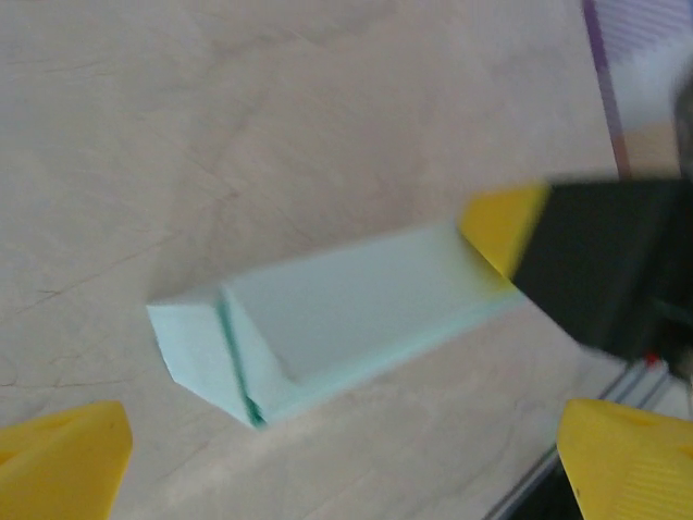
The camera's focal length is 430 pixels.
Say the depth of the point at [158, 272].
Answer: Roughly 21 centimetres from the viewpoint.
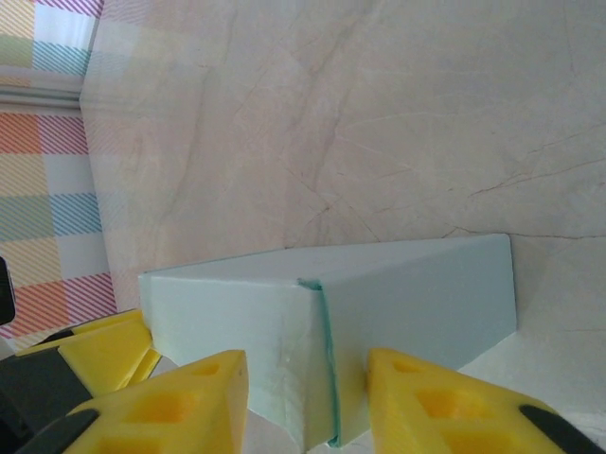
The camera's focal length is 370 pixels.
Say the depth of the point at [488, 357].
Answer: Roughly 16 centimetres from the viewpoint.
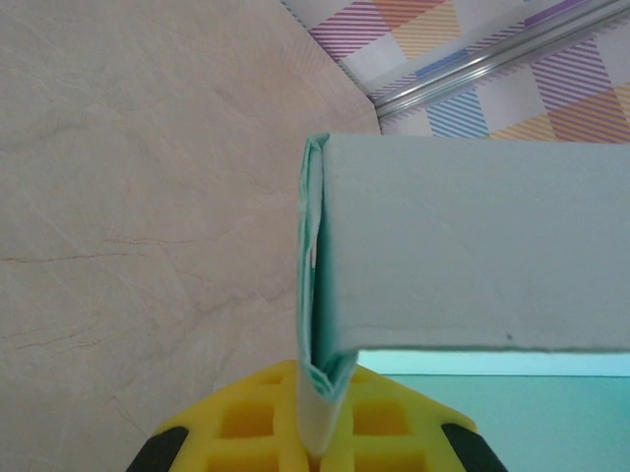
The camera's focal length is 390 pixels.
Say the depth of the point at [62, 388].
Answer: Roughly 14 centimetres from the viewpoint.
